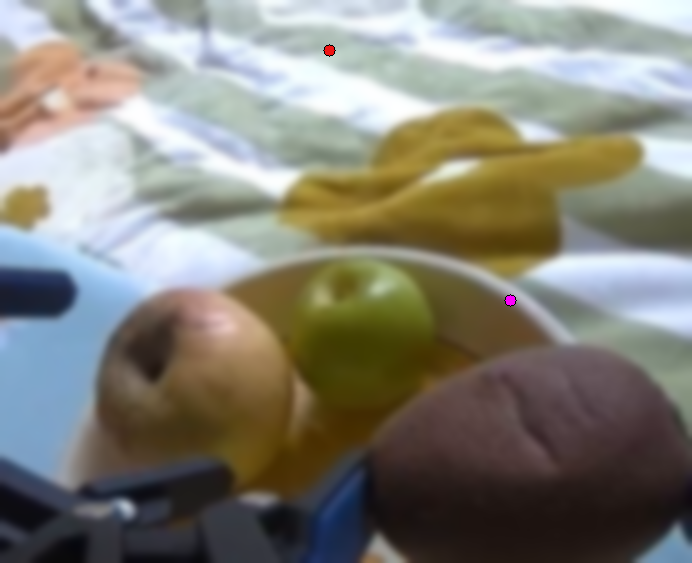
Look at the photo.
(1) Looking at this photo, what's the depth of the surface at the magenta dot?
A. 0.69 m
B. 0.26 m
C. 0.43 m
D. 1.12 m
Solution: B
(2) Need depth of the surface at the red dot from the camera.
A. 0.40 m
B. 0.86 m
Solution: B
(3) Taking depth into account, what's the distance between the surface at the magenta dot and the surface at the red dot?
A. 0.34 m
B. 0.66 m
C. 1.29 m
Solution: B
